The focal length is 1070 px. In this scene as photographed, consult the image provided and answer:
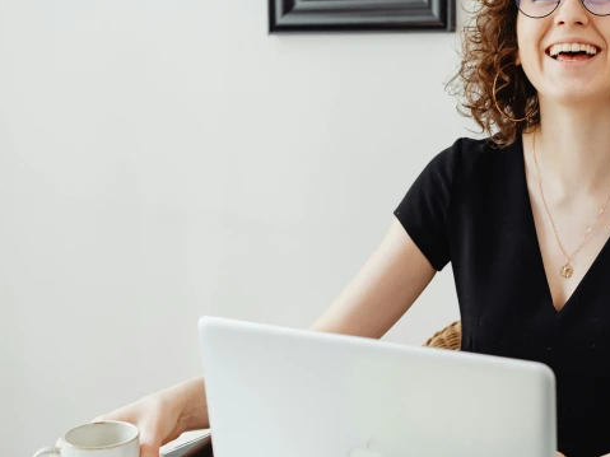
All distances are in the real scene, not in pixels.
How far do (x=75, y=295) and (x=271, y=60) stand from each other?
0.75 meters

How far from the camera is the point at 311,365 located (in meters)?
0.90

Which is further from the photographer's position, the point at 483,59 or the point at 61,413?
the point at 61,413

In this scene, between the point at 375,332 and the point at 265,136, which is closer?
the point at 375,332

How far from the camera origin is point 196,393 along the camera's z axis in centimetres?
131

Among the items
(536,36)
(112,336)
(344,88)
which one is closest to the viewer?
(536,36)

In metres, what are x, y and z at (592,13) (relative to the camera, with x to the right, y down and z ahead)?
(0.39, -0.29, 1.43)

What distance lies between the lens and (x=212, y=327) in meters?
0.97

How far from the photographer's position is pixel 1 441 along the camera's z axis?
8.63 ft

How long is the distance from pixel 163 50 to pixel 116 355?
693 mm

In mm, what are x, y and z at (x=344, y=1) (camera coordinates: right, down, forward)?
(74, -427, 1998)

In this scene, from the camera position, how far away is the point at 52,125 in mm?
2424

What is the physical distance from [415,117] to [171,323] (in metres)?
0.74

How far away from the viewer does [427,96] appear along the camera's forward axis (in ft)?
6.42

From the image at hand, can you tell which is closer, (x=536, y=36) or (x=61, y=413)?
(x=536, y=36)

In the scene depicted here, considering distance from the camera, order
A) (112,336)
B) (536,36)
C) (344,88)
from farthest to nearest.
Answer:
(112,336)
(344,88)
(536,36)

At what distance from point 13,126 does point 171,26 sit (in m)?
0.50

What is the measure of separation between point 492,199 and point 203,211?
0.85 m

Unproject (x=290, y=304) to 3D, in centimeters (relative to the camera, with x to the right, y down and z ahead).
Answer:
(-3, 15, 217)

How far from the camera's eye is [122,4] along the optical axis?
2.27 meters

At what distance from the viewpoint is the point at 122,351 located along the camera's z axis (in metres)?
2.41

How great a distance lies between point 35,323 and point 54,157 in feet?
1.32

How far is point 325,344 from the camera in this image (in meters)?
0.89
